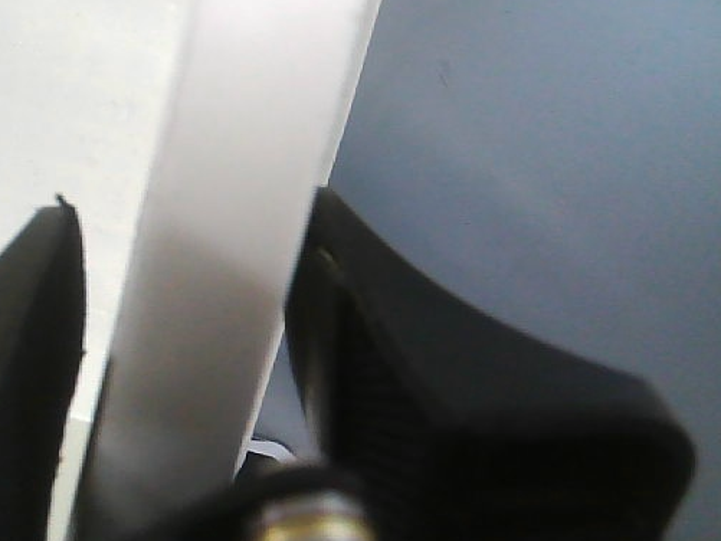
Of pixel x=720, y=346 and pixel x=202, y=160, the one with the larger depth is pixel x=720, y=346.
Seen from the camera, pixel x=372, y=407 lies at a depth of 8 cm.
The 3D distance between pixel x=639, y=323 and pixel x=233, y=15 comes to 108 cm.
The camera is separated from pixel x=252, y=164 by 9 cm.
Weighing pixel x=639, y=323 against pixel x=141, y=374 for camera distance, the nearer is pixel x=141, y=374.
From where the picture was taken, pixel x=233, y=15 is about 9 cm away.
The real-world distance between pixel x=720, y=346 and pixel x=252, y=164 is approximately 114 cm.
